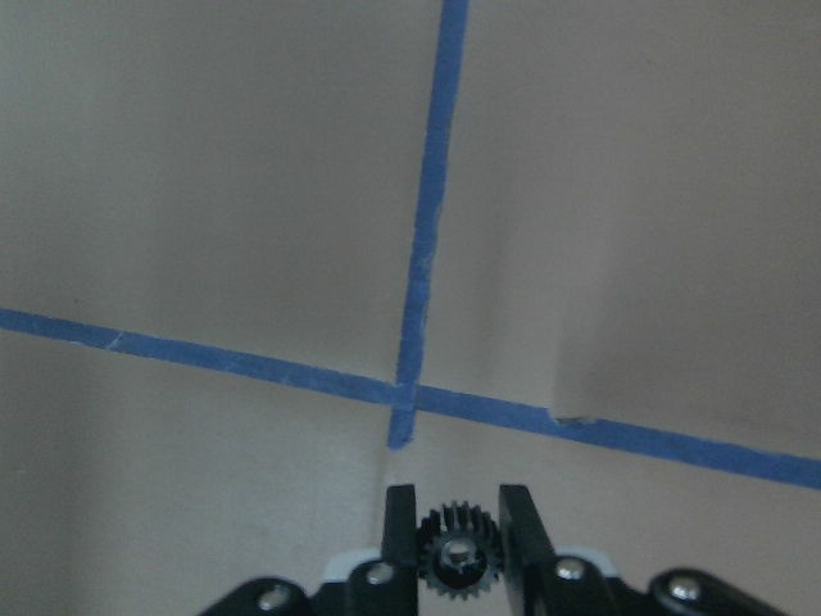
Please find the distance between the small dark toothed bearing gear and the gripper's fingertips. (Unit: m)
Answer: 0.011 meters
